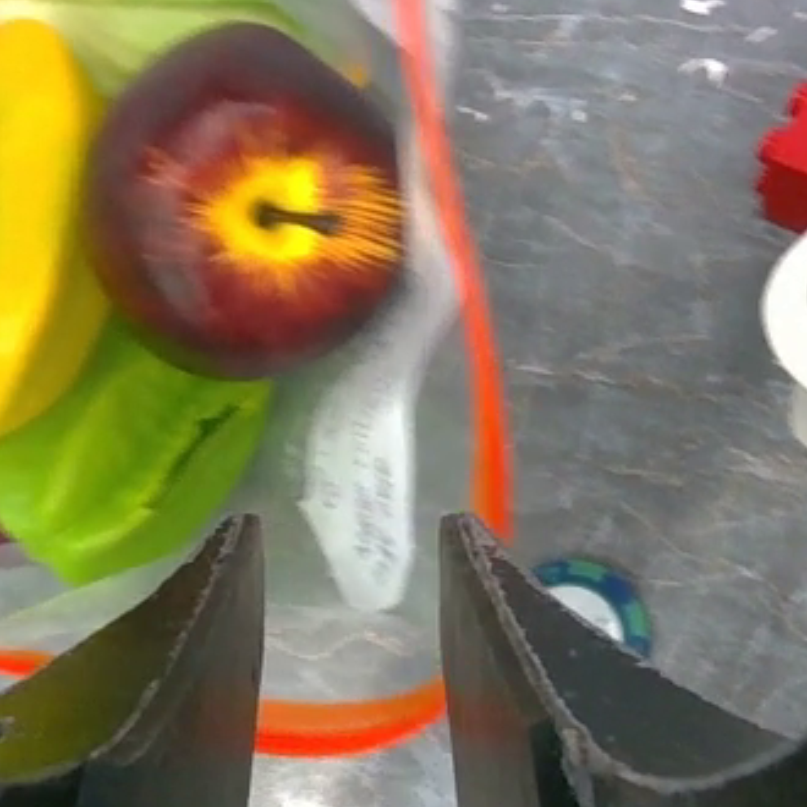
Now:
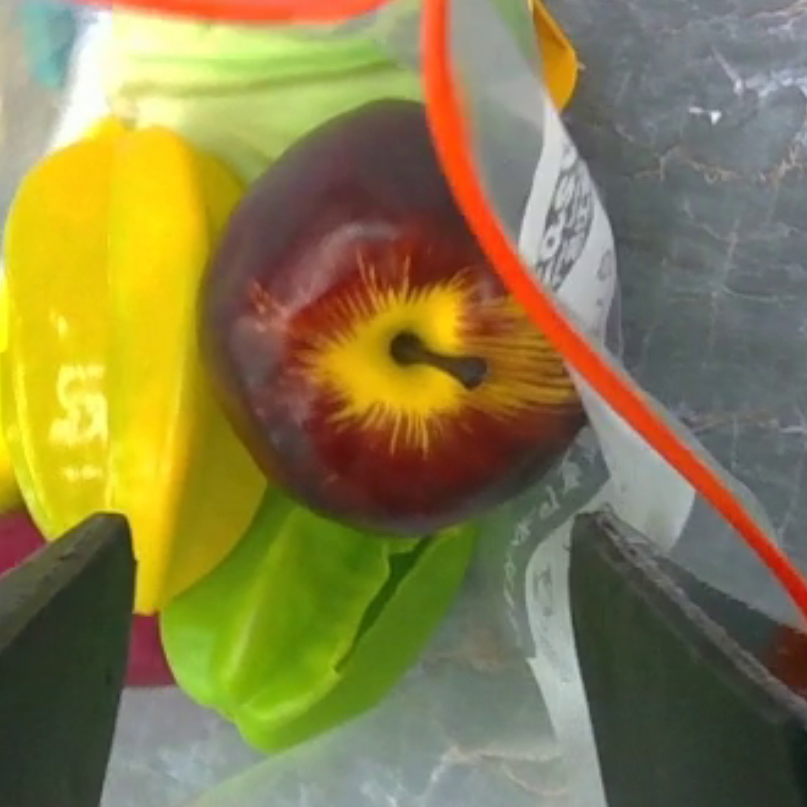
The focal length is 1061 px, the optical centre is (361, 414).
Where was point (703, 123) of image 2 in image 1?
[470, 121]
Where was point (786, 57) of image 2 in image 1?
[538, 78]
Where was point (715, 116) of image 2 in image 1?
[480, 116]
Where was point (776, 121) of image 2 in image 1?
[528, 126]
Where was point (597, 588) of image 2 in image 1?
on the gripper
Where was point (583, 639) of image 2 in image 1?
on the gripper
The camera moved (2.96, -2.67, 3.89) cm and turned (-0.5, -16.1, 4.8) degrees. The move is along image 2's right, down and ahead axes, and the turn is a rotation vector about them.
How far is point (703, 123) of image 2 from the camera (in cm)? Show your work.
Same point in image 1: (470, 121)
Lens distortion: small
Without the rotation = (470, 121) rotated by (0.5, 16.1, -4.8) degrees = (761, 69)
Parallax in x = 761 - 703 = 58 px
Pixels from centre = 761 - 361 = 400 px
Depth = (focal length * move right - pixels from centre * move ahead) / parallax = (1061 * 2.96 - 400 * 3.89) / 58 = (3140.56 - 1556) / 58 = 1584.56 / 58 = 27.3 cm
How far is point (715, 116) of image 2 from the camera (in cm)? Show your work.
Same point in image 1: (480, 116)
Lens distortion: small
Without the rotation = (480, 116) rotated by (0.5, 16.1, -4.8) degrees = (772, 61)
Parallax in x = 772 - 715 = 57 px
Pixels from centre = 772 - 361 = 411 px
Depth = (focal length * move right - pixels from centre * move ahead) / parallax = (1061 * 2.96 - 411 * 3.89) / 57 = (3140.56 - 1598.79) / 57 = 1541.77 / 57 = 27.0 cm
